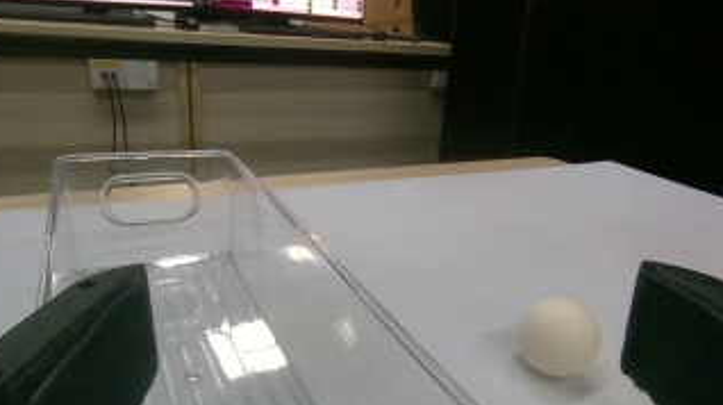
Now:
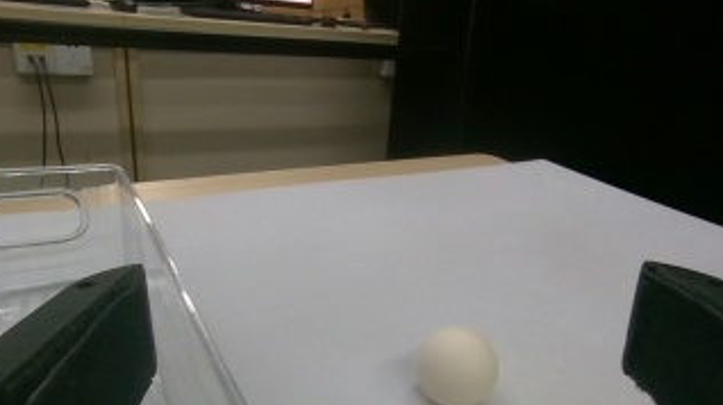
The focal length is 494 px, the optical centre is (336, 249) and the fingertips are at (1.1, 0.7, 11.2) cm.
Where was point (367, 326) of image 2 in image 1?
[460, 304]
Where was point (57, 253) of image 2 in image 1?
[168, 233]
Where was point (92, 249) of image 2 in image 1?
[201, 229]
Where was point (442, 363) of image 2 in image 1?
[546, 332]
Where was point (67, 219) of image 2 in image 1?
[177, 201]
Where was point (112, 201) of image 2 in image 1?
[222, 184]
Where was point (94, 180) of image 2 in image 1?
[209, 165]
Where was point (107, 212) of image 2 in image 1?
[217, 195]
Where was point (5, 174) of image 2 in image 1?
[134, 157]
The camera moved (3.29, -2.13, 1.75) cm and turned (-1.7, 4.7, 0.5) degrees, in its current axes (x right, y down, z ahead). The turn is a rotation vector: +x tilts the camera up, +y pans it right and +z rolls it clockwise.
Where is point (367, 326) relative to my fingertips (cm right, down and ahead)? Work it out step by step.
Same point in image 1: (460, 304)
Lens distortion: small
Without the rotation = (460, 304) rotated by (1.7, -4.7, -0.5) degrees = (418, 288)
Parallax in x = 418 − 367 = 51 px
Pixels from centre = 418 − 336 = 82 px
Depth = (focal length × move right − pixels from centre × move ahead) / parallax = (494 × 3.29 − 82 × 1.75) / 51 = (1625.26 − 143.5) / 51 = 1481.76 / 51 = 29.1 cm
Right of the camera = (x − centre x) × depth / focal length = (367 − 336) × 29.1 / 494 = 1.8 cm
Down from the camera = (y − centre y) × depth / focal length = (326 − 249) × 29.1 / 494 = 4.5 cm
Offset = (right, down, depth) − fingertips = (1.8, 4.5, 29.1) − (1.1, 0.7, 11.2) = (0.7, 3.8, 17.9) cm
Would closing now pinch that exact spot? no
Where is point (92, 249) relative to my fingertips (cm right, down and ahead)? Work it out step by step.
Same point in image 1: (201, 229)
Lens distortion: small
Without the rotation = (201, 229) rotated by (1.7, -4.7, -0.5) degrees = (156, 215)
Parallax in x = 156 − 92 = 64 px
Pixels from centre = 156 − 336 = -180 px
Depth = (focal length × move right − pixels from centre × move ahead) / parallax = (494 × 3.29 − (-180) × 1.75) / 64 = (1625.26 − (-315)) / 64 = 1940.26 / 64 = 30.3 cm
Right of the camera = (x − centre x) × depth / focal length = (92 − 336) × 30.3 / 494 = -15.0 cm
Down from the camera = (y − centre y) × depth / focal length = (249 − 249) × 30.3 / 494 = 0.0 cm
Offset = (right, down, depth) − fingertips = (-15.0, 0.0, 30.3) − (1.1, 0.7, 11.2) = (-16.1, -0.7, 19.1) cm
Would closing now pinch that exact spot? no
